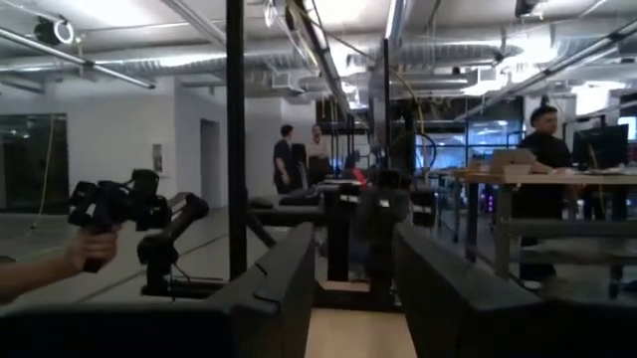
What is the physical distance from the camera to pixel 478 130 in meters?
5.525

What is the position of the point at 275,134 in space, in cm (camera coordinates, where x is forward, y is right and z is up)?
(574.2, -80.9, 82.3)

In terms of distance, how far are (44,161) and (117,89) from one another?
5.773ft

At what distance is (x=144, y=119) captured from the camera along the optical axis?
5434 mm

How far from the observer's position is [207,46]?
15.440 feet

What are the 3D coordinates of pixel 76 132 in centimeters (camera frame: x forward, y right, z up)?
(546.5, -415.6, 82.6)

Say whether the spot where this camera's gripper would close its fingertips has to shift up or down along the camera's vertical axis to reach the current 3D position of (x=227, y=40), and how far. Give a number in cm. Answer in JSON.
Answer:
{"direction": "up", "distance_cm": 35.8}

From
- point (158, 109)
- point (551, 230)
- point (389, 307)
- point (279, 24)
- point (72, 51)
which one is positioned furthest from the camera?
point (158, 109)

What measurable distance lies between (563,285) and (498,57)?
3.041m

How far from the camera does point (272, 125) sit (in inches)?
226.04

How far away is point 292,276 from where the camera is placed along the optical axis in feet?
0.225

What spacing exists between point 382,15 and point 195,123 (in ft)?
12.090

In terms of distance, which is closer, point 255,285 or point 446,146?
point 255,285

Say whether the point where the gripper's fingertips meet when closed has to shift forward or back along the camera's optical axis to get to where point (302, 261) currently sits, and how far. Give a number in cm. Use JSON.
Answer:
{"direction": "back", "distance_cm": 3.1}

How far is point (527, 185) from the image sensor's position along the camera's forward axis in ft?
7.428

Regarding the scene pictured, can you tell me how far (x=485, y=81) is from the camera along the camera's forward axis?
530.9 cm

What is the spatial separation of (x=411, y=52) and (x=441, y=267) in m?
4.791

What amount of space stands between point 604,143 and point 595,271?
1.426 m

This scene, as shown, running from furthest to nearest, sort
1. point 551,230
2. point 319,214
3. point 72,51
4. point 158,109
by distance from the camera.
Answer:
1. point 158,109
2. point 72,51
3. point 551,230
4. point 319,214

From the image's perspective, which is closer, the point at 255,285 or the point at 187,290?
the point at 255,285

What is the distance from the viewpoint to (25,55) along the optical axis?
191.38 inches

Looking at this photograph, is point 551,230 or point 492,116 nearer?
point 551,230

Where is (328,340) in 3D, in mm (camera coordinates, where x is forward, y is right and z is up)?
(648, 15, -318)

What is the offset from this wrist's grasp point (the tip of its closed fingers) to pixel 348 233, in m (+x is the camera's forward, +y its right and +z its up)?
(0.988, 0.083, -0.156)

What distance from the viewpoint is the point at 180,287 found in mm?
880

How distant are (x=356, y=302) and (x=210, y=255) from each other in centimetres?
357.3

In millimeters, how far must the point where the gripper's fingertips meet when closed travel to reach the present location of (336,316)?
706
